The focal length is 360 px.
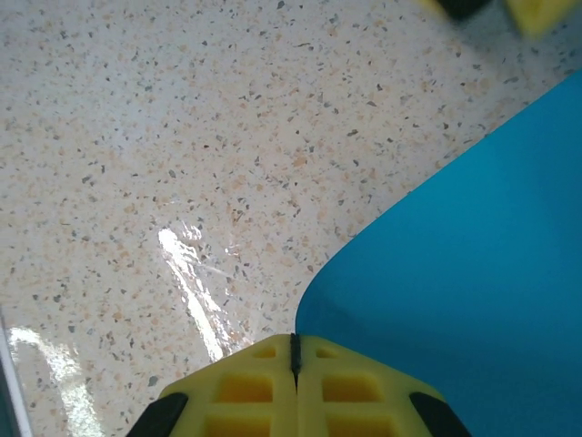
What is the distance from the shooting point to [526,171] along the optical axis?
11.9cm

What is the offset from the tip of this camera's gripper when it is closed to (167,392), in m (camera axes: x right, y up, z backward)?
(-0.024, 0.003, 0.028)

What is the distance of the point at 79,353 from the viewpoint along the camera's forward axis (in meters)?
0.159

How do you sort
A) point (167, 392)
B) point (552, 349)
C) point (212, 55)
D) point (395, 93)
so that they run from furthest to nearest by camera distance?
point (212, 55) > point (395, 93) > point (552, 349) > point (167, 392)

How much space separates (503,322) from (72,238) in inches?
7.22

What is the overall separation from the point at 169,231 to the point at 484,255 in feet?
0.410

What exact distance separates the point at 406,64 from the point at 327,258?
0.281ft

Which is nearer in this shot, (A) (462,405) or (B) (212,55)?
(A) (462,405)

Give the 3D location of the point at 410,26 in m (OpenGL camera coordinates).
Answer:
(0.049, 0.081, -0.147)

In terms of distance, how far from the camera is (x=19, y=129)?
0.190 meters

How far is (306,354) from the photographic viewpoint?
0.079 m

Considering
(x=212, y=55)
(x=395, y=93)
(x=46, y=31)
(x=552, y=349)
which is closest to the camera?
(x=552, y=349)

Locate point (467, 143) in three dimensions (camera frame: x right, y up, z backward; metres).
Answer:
(0.067, 0.030, -0.134)

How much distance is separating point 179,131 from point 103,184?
46 mm

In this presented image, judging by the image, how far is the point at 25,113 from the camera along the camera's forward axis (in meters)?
0.191

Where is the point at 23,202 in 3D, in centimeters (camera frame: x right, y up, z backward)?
(-13.8, 1.0, -18.1)

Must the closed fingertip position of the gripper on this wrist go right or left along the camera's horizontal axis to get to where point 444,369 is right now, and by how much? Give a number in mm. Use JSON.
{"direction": "right", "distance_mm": 47}

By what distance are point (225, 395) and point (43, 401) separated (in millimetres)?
141

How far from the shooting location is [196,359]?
0.477 ft

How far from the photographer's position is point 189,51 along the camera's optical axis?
17.2 centimetres

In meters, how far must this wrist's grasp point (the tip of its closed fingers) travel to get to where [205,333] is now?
0.066

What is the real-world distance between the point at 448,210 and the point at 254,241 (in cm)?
7.5

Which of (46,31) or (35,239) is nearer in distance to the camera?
(35,239)

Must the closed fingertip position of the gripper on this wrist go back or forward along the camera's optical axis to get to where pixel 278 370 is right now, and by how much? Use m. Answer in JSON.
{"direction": "back", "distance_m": 0.021}

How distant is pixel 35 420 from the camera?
158mm

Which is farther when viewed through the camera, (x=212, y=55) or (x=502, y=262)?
(x=212, y=55)

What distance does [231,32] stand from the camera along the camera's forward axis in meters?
0.168
